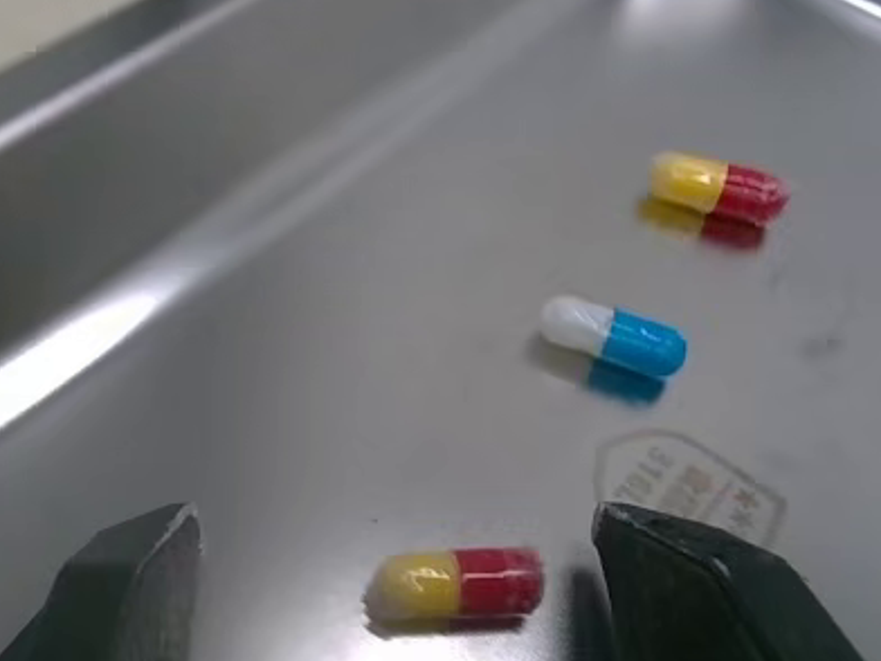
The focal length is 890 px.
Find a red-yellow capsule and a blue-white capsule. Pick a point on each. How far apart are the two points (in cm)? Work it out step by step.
Red-yellow capsule: at (731, 189), depth ≈ 13.8 cm
Blue-white capsule: at (625, 340), depth ≈ 12.0 cm
Offset across the image ≈ 3.4 cm
Depth offset = 13.8 - 12.0 = 1.8 cm
Straight-line distance = √(offset across the image² + depth offset²) = √(3.4² + 1.8²) = 3.8 cm
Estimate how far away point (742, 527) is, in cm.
11.2
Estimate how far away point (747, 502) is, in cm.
11.4
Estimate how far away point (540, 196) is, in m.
0.145
